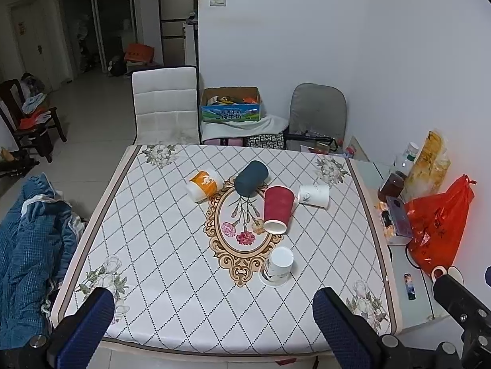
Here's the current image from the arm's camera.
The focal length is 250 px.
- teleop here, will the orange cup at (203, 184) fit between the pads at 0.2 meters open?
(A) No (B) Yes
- B
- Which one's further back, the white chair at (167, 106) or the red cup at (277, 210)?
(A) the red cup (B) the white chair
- B
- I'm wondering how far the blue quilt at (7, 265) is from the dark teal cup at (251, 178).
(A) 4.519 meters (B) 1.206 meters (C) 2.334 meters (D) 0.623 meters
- B
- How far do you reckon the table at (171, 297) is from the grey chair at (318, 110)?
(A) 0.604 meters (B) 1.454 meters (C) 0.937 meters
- B
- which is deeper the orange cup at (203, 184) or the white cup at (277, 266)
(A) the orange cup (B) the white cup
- A
